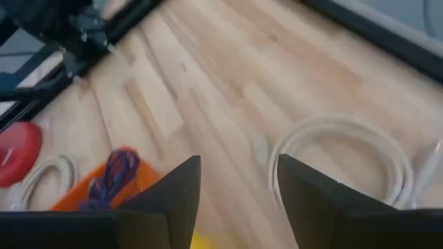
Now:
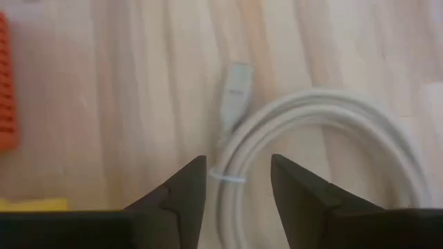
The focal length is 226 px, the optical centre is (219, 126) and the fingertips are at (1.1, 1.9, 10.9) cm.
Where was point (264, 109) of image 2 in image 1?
[276, 146]
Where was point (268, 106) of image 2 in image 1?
[277, 143]
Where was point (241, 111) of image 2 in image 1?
[266, 154]
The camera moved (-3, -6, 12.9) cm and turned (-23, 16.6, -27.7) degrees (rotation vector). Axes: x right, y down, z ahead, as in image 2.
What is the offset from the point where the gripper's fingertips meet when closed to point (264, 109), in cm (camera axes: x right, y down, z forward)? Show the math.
In image 1: (276, 146)
Lens distortion: small
With the camera's turn undone = (276, 146) rotated by (23, -16.6, 27.7) degrees = (218, 66)
Shift in x = 218 − 264 = -46 px
Pixels from centre = 218 − 219 = -1 px
Depth = (focal length × move right − pixels from centre × move ahead) ÷ shift = (226 × (-3) − (-1) × 12.9) ÷ (-46) = (-678 − (-12.9)) ÷ (-46) = -665.1 ÷ (-46) = 14.5 cm
Right of the camera = (x − centre x) × depth ÷ focal length = (264 − 219) × 14.5 ÷ 226 = 2.9 cm
Down from the camera = (y − centre y) × depth ÷ focal length = (109 − 126) × 14.5 ÷ 226 = -1.1 cm
From the fingertips = (right, down, depth) − fingertips = (2.9, -1.1, 14.5) − (1.1, 1.9, 10.9) = (1.8, -3.0, 3.6) cm
Between the fingers? no
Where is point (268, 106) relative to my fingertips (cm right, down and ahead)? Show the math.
In image 1: (277, 143)
Lens distortion: small
With the camera's turn undone = (277, 143) rotated by (23, -16.6, 27.7) degrees = (220, 63)
Shift in x = 220 − 268 = -48 px
Pixels from centre = 220 − 219 = 1 px
Depth = (focal length × move right − pixels from centre × move ahead) ÷ shift = (226 × (-3) − 1 × 12.9) ÷ (-48) = (-678 − 12.9) ÷ (-48) = -690.9 ÷ (-48) = 14.4 cm
Right of the camera = (x − centre x) × depth ÷ focal length = (268 − 219) × 14.4 ÷ 226 = 3.1 cm
Down from the camera = (y − centre y) × depth ÷ focal length = (106 − 126) × 14.4 ÷ 226 = -1.3 cm
From the fingertips = (right, down, depth) − fingertips = (3.1, -1.3, 14.4) − (1.1, 1.9, 10.9) = (2.0, -3.2, 3.5) cm
Between the fingers? no
